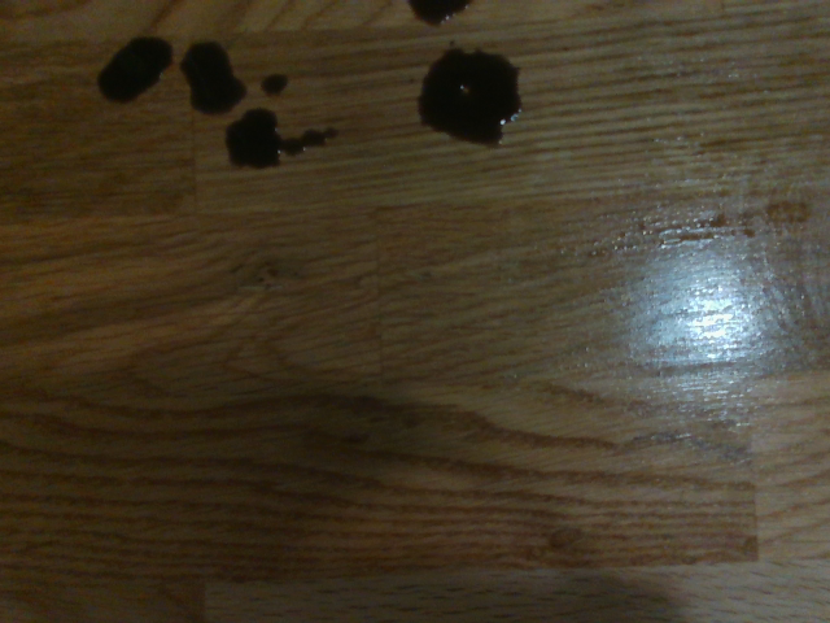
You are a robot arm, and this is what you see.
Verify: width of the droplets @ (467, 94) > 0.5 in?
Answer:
yep
